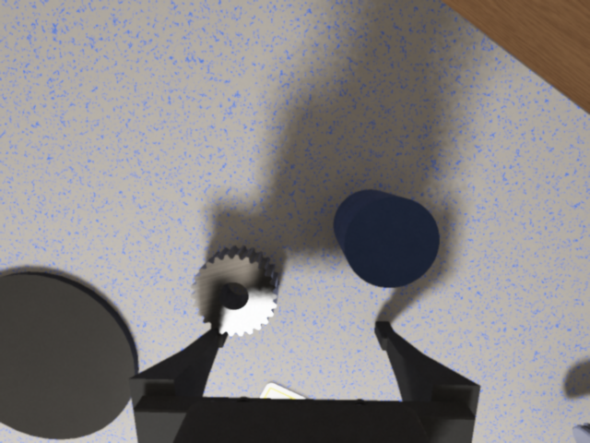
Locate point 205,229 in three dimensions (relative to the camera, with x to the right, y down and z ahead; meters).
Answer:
(-0.044, 0.004, 0.135)

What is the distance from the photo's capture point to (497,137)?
0.124 m

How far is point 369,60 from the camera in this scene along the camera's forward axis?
11.9 centimetres

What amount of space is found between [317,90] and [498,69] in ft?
0.258

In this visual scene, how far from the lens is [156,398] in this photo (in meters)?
0.085

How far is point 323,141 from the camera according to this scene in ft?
0.413

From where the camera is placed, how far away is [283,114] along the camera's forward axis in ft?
0.407

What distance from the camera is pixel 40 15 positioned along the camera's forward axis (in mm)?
118

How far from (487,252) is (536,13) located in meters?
1.027

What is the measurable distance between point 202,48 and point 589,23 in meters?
1.163

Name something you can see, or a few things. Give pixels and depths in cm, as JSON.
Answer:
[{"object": "cylinder", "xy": [386, 237], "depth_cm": 9.8}, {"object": "coaster", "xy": [61, 357], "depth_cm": 14.6}, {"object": "gear", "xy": [231, 304], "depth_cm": 13.1}]

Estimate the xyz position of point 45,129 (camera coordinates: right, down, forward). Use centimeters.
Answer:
(-11.7, -4.3, 12.7)

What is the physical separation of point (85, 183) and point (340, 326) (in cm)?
14.6

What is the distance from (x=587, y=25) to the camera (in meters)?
0.754

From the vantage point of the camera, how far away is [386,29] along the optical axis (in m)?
0.116
